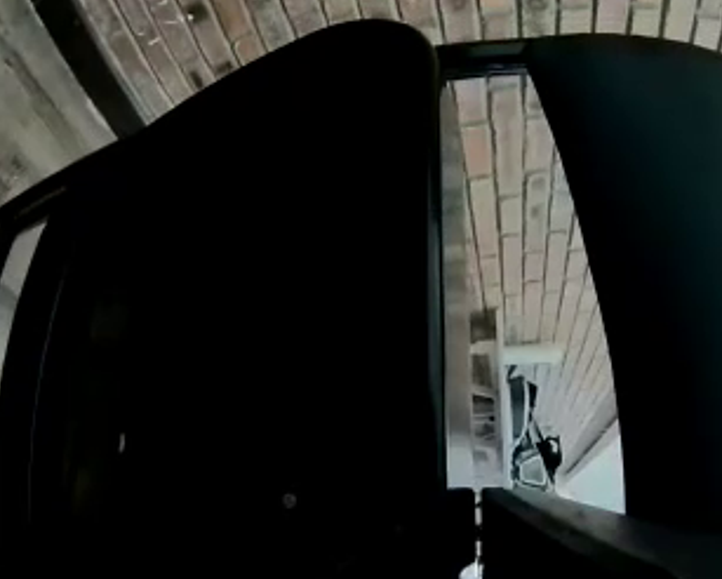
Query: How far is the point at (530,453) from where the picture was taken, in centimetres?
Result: Roughly 102.7 cm from the viewpoint.
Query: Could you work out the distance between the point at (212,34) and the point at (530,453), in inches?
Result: They're about 53.8 in apart.
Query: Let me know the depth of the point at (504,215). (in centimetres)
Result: 72.8 cm or so.
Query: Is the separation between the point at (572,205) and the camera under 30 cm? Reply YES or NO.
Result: NO
